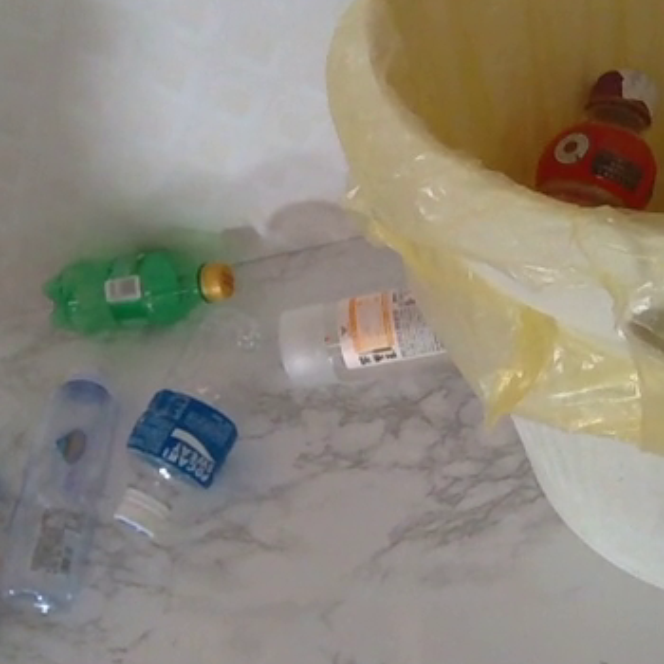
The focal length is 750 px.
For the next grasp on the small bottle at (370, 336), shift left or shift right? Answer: right
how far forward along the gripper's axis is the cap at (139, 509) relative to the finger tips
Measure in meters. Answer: 0.317
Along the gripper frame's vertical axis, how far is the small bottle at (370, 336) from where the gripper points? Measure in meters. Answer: down by 0.134
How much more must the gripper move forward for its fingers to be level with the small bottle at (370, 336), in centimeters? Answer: 37.5
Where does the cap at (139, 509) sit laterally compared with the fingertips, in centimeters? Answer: left by 12.4
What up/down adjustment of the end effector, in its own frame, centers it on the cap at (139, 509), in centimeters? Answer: down by 22.9
